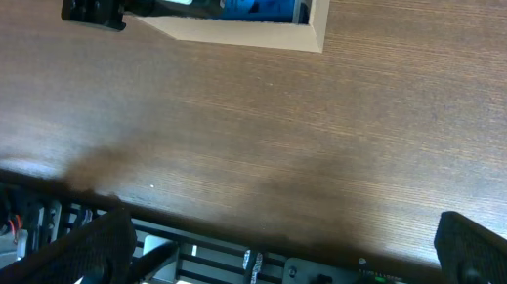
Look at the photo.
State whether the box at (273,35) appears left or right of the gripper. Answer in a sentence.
It's left for the box at (273,35).
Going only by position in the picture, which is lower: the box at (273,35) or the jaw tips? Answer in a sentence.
In the picture, the jaw tips appear lower than the box at (273,35).
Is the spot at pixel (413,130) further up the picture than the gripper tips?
Yes.
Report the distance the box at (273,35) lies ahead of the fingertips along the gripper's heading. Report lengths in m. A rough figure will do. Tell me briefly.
0.26 m forward.
